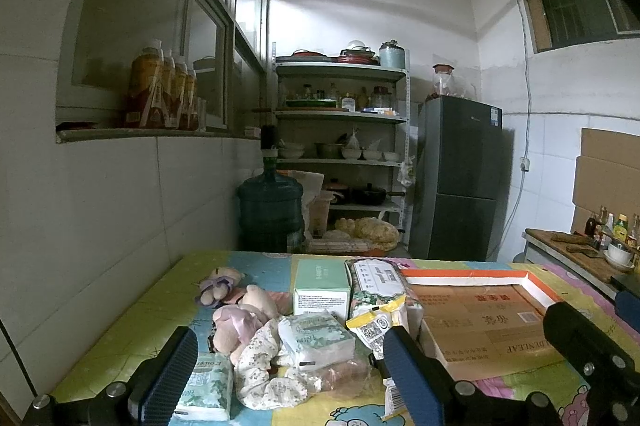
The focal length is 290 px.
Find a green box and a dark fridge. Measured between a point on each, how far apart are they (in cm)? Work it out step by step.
Green box: at (322, 288), depth ≈ 32.6 cm
Dark fridge: at (459, 178), depth ≈ 177.2 cm
Gap across the image ≈ 130.3 cm
Depth gap = 177.2 − 32.6 = 144.6 cm
Straight-line distance = √(gap across the image² + depth gap²) = √(130.3² + 144.6²) = 194.6 cm
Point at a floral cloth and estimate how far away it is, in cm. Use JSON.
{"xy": [264, 363], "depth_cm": 26.9}
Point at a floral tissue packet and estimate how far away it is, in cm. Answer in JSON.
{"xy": [377, 283], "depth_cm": 34.7}
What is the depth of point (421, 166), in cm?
206.4
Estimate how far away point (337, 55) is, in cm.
198.2
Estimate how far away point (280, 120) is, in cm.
212.6
